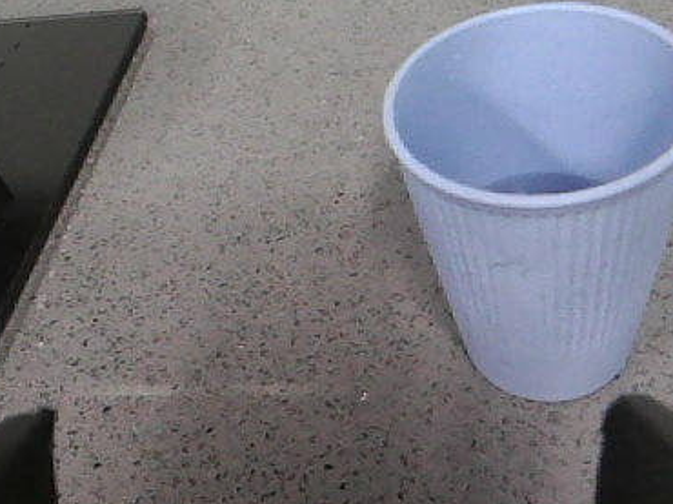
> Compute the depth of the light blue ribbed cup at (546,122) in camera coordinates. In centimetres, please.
About 27.8 centimetres
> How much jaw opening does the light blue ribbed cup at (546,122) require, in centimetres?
About 7.6 centimetres
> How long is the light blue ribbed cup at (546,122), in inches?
About 4.5 inches
